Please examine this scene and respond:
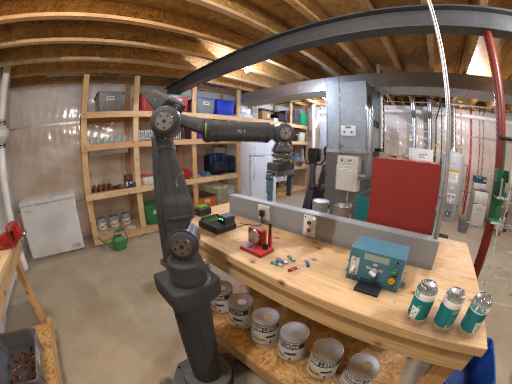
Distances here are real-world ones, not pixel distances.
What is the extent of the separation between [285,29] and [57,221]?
12.357 feet

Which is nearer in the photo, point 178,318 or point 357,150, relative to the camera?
point 178,318

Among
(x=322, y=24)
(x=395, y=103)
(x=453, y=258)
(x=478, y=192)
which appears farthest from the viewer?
(x=395, y=103)

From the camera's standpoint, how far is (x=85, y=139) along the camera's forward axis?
236.8cm

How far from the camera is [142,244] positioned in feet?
9.536

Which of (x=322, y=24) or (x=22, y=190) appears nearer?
(x=322, y=24)

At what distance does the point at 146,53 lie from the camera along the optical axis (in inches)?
90.45

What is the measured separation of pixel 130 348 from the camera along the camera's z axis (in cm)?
115.2

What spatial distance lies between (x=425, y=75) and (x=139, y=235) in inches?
191.46

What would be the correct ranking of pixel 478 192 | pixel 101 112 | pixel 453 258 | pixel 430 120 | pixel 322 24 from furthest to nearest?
pixel 430 120 > pixel 478 192 > pixel 101 112 > pixel 322 24 > pixel 453 258

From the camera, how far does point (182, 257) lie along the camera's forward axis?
726 mm

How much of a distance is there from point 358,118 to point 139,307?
3269 millimetres

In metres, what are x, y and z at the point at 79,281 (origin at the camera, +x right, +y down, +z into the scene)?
(-1.981, 1.005, 1.796)

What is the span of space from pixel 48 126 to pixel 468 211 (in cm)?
821.7

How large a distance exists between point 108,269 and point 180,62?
115.00 inches

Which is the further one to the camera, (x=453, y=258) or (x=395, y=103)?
(x=395, y=103)

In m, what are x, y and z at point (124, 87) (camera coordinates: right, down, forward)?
(-2.286, -1.816, 3.096)

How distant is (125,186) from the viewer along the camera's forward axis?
2952 mm

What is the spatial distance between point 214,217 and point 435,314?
1175 millimetres

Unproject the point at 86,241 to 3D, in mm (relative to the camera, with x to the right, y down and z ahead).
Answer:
(-2726, 796, 2786)

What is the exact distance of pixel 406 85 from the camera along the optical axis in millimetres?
2296

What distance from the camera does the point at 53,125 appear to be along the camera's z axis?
2338 millimetres

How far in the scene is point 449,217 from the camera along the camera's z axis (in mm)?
3447
